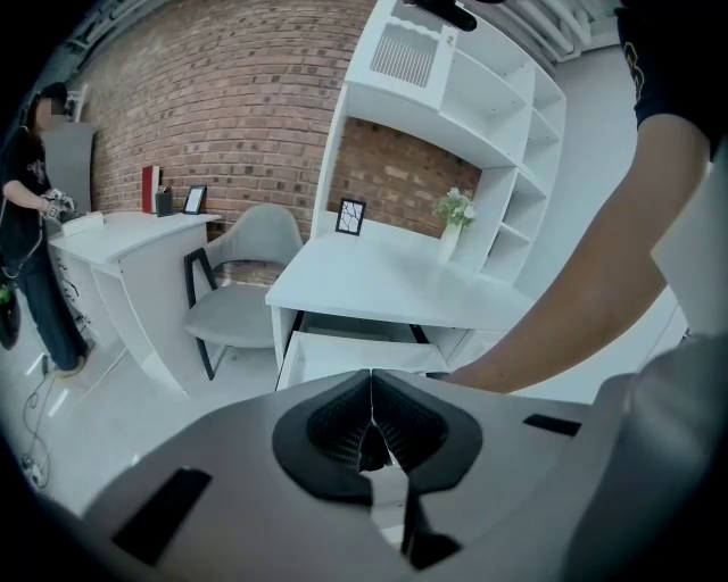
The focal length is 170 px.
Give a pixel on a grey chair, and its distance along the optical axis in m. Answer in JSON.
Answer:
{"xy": [245, 290], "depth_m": 0.708}

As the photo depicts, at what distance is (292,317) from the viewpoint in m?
0.39

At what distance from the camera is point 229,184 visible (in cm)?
62.7

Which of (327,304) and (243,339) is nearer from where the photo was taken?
(327,304)

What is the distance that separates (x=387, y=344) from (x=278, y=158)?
885 mm

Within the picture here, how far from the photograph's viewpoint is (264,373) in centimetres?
80.6

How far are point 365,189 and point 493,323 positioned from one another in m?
0.75

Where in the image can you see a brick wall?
(216,104)

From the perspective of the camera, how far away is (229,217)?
704 mm

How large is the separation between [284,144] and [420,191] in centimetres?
67.9

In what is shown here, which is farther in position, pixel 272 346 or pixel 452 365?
pixel 272 346

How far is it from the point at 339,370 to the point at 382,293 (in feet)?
0.69

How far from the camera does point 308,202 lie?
29.25 inches

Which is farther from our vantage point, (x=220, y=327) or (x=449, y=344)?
(x=220, y=327)

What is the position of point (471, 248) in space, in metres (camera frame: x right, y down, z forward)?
(0.493, -0.196, 0.737)

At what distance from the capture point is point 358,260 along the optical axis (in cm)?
46.0

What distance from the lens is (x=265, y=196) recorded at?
0.69 metres

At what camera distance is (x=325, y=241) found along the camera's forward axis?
0.55 meters

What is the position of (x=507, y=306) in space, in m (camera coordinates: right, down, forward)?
(0.467, 0.057, 0.481)
